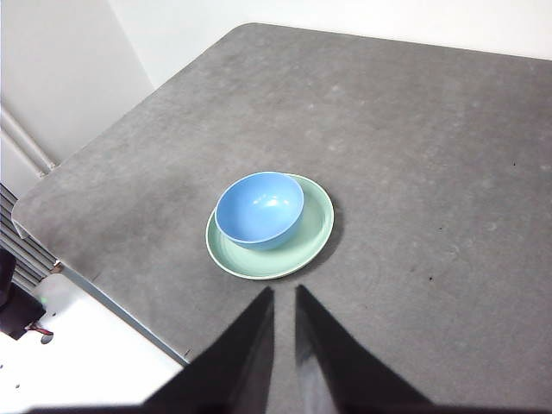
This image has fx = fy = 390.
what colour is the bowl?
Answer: the bowl is light blue.
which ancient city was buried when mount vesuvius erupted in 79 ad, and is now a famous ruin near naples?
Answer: pompeii
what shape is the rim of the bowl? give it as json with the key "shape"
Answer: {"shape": "round"}
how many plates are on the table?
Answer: there's one plate on the table.
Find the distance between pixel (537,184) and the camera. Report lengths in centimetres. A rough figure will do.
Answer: about 55 cm
